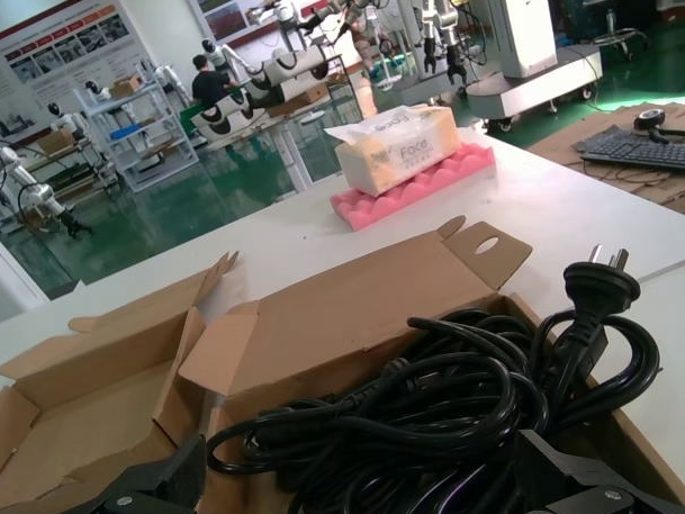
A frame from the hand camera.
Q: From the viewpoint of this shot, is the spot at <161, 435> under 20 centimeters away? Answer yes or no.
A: no
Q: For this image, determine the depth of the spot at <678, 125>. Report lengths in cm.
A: 123.8 centimeters
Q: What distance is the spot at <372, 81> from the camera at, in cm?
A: 498.8 centimeters
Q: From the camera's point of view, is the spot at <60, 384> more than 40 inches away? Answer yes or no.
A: no
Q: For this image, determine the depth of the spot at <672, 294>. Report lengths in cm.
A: 32.3 centimeters
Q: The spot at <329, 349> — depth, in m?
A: 0.360 meters
